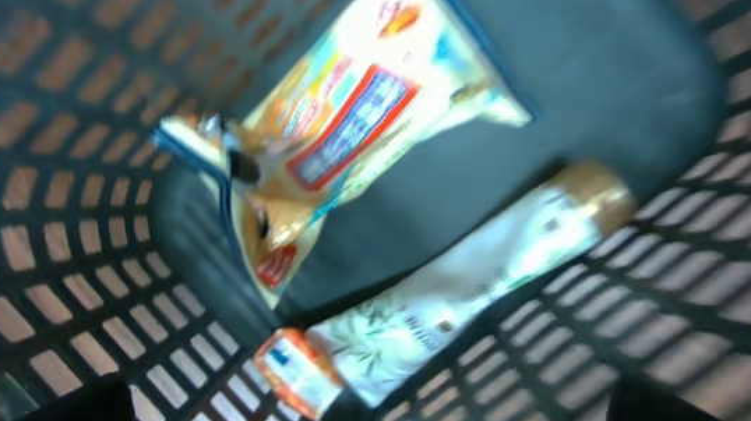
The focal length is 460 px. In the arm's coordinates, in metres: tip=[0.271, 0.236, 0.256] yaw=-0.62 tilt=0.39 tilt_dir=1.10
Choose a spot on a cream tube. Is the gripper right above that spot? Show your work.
Cream tube: at (380, 340)
Going straight down, the gripper lands at: (380, 264)
Error right in the image ≈ 0.001 m
Error up in the image ≈ -0.047 m
Image right, in the arm's axes = (cos(yaw), sin(yaw)) = (cos(-0.62), sin(-0.62)) = (0.814, -0.581)
Image up, in the arm's axes = (-sin(yaw), cos(yaw)) = (0.581, 0.814)
Move = error right * image right + error up * image up = 0.001 * (0.814, -0.581) + (-0.047) * (0.581, 0.814) = (-0.026, -0.039) m
Target = tip + move = (0.271, 0.236) + (-0.026, -0.039) = (0.245, 0.197) m
Distance to move = sqrt((-0.026)^2 + (-0.039)^2) = 0.047 m
Lined up (within 0.02 m)? 0.047 >= 0.02, so no
